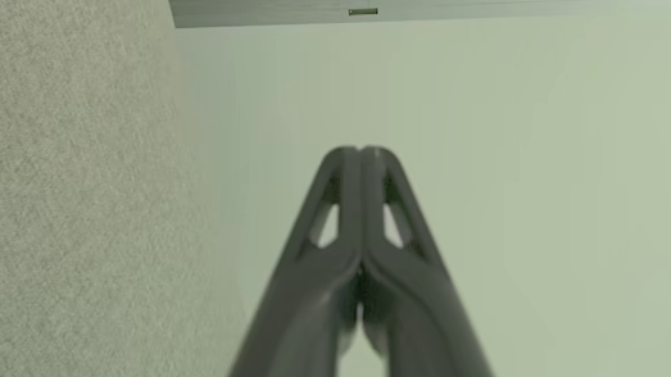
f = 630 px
- Along the optical axis, what's the offset from the spot at (126, 341) to the spot at (628, 130)?
[1] 30.0cm
[2] 45.6cm
[3] 69.2cm
[4] 19.8cm
- 2
- is the spot at (602, 107) closer than 200cm to the camera
[1] No
[2] Yes
- 2
- At what distance from the camera does the spot at (314, 112) appear?
[1] 177.4cm
[2] 37.9cm
[3] 82.0cm
[4] 17.5cm
- 3
- Estimate how far from the lens the spot at (502, 253) is.
[1] 551.0cm
[2] 168.3cm
[3] 93.0cm
[4] 304.5cm
- 3
